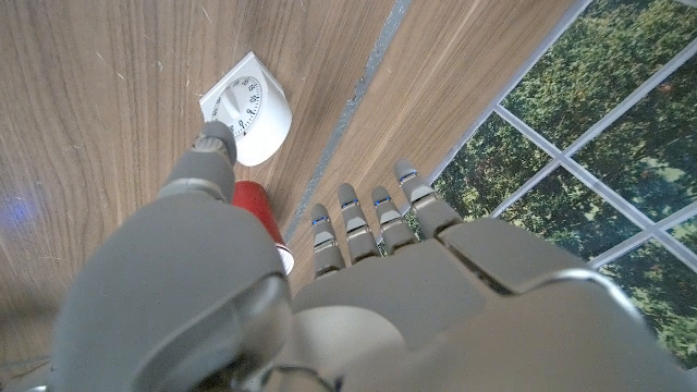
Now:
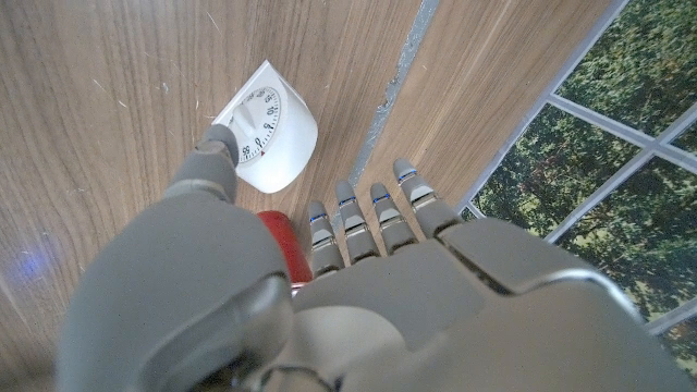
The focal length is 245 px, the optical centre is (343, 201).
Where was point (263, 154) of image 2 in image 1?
[244, 134]
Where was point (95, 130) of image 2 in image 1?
[94, 95]
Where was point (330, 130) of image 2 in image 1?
[304, 116]
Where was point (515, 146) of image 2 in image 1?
[466, 145]
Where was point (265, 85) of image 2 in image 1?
[249, 74]
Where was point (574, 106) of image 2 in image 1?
[512, 117]
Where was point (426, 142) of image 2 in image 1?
[389, 134]
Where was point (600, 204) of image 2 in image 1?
[520, 199]
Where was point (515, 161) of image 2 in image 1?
[464, 158]
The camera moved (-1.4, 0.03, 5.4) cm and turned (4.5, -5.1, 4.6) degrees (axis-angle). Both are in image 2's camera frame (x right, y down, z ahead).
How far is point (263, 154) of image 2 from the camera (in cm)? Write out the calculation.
In image 1: (244, 134)
Lens distortion: small
Corrected for the turn = (244, 134) rotated by (-4.5, 5.1, -4.6) degrees = (266, 163)
Shift in y = 163 - 154 = 9 px, too small to triangulate
Depth by eye ≈ 17.6 cm
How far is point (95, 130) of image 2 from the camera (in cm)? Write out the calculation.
In image 1: (94, 95)
Lens distortion: small, but non-square pixels can throw off triangulation
Depth by eye ≈ 20.1 cm
